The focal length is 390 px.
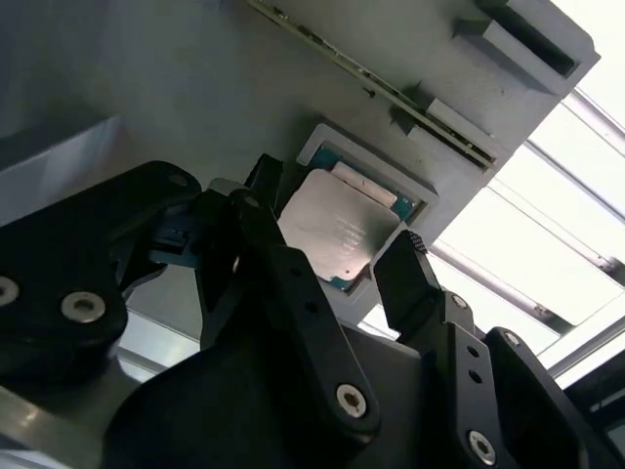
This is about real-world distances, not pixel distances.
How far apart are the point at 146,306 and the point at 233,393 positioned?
0.493ft

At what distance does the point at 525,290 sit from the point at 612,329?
5.9 cm

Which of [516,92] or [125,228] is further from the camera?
[516,92]

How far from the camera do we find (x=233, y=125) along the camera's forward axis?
0.152 m

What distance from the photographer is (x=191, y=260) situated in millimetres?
106

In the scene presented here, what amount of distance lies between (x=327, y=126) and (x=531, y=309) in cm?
15.1

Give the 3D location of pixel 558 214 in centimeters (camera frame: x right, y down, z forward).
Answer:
(11.3, -0.8, 17.5)

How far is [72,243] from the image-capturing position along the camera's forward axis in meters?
0.072

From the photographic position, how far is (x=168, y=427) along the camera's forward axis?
5.6cm

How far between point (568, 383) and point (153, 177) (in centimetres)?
25.3

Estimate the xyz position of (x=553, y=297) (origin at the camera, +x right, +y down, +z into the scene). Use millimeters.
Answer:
(125, 34, 198)

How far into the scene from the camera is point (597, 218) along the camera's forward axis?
176mm

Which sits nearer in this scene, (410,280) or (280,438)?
(280,438)

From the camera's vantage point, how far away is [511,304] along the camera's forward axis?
0.201 meters

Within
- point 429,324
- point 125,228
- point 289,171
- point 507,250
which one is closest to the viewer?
point 125,228

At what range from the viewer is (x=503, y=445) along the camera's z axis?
70 mm

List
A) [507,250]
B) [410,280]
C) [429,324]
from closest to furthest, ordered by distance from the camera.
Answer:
[429,324] < [410,280] < [507,250]

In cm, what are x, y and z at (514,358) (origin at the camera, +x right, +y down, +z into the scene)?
(5.6, 3.5, 10.5)

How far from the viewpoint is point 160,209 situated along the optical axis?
0.094 m

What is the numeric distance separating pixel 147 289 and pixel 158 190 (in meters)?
0.110

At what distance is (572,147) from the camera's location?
0.160m

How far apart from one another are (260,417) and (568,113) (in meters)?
0.163
